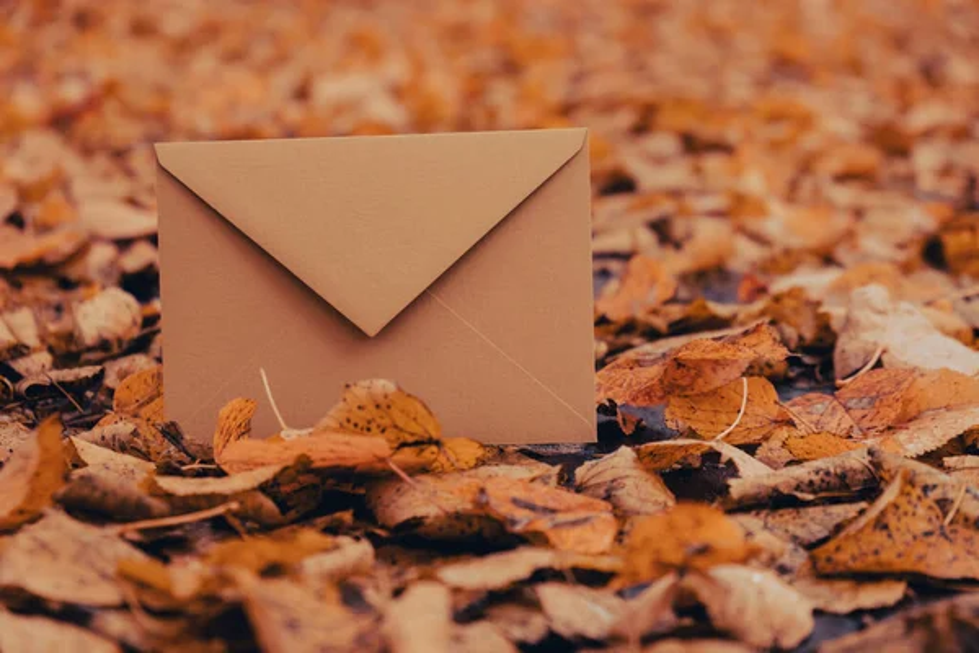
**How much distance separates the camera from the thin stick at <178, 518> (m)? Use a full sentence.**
Along the camera's viewing axis, the thin stick at <178, 518> is 0.470 metres out.

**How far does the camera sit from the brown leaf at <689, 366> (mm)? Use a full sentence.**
The distance from the camera to the brown leaf at <689, 366> is 567 millimetres.

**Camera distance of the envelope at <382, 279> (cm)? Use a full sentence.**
Seen from the camera, the envelope at <382, 279> lies at a depth of 53.9 centimetres.

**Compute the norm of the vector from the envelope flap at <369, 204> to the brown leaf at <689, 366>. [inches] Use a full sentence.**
The distance separating the envelope flap at <369, 204> and the brown leaf at <689, 366> is roughly 5.5 inches.

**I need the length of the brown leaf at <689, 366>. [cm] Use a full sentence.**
Along its longest axis, the brown leaf at <689, 366> measures 7.5 centimetres.

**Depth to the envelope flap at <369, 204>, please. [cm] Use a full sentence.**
The camera sees the envelope flap at <369, 204> at a depth of 54.2 centimetres.

